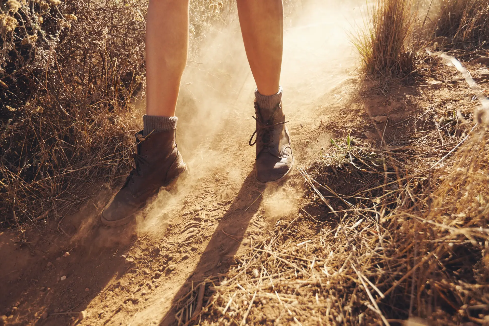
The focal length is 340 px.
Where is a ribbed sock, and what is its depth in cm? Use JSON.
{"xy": [158, 123], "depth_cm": 69.6}
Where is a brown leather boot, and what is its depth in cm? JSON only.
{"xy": [146, 177], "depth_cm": 73.3}
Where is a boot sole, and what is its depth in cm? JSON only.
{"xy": [133, 216], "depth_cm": 76.5}
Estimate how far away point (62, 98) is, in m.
0.840
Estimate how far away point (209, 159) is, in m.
0.941
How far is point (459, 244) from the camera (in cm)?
46.8
